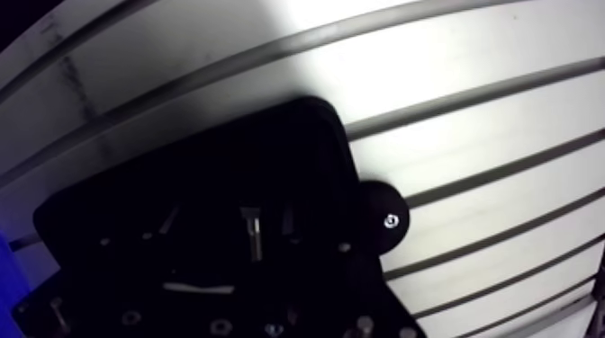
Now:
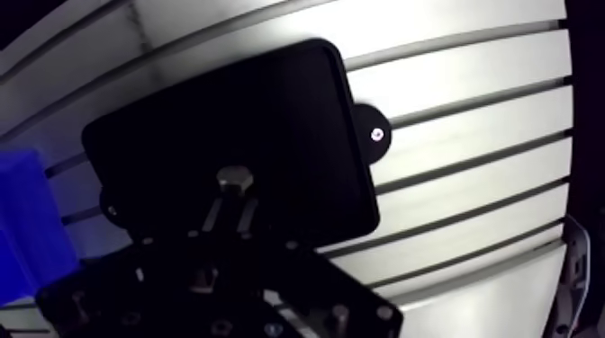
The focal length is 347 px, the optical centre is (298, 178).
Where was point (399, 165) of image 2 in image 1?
[420, 247]
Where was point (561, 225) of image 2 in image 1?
[593, 281]
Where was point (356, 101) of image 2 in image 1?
[363, 176]
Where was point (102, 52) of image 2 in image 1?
[44, 118]
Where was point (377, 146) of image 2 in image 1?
[391, 234]
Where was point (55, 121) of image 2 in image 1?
[9, 194]
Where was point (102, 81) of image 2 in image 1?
[50, 151]
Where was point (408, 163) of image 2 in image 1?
[430, 243]
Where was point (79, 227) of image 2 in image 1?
hidden
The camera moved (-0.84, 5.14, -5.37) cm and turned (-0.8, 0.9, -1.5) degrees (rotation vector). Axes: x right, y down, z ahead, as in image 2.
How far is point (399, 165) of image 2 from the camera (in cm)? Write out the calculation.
Same point in image 1: (420, 247)
Lens distortion: too large to triangulate
Depth by eye ~ 25.7 cm
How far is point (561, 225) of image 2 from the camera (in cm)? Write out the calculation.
Same point in image 1: (593, 281)
Lens distortion: too large to triangulate
Depth by eye ~ 28.7 cm
